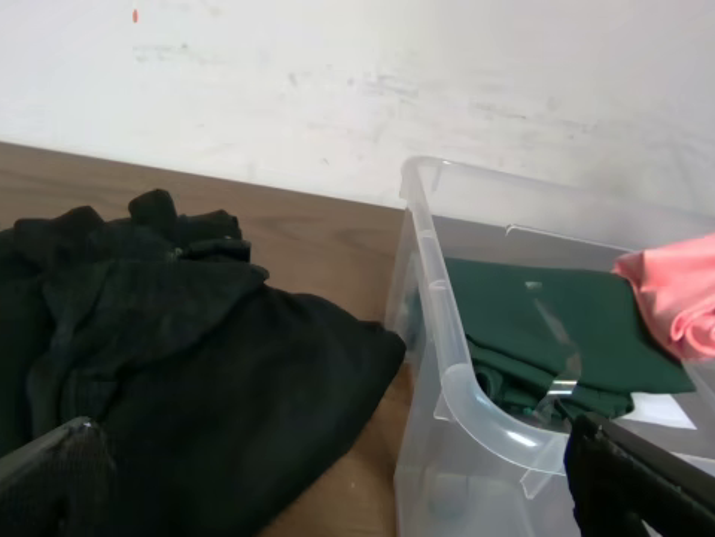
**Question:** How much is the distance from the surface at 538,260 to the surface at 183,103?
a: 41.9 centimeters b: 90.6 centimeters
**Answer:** a

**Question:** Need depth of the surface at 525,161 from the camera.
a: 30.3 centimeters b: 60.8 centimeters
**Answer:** b

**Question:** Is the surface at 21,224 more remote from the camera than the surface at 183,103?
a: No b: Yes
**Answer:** a

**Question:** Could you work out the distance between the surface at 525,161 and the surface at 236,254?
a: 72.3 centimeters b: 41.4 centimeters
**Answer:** b

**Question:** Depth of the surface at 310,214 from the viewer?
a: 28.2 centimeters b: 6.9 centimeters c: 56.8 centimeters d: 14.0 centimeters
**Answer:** c

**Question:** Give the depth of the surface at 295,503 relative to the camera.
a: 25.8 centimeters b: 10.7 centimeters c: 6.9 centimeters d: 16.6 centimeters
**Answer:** a

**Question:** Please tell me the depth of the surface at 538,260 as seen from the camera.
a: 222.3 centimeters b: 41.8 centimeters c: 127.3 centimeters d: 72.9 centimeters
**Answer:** b

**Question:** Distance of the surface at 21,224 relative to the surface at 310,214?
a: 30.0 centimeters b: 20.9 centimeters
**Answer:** a

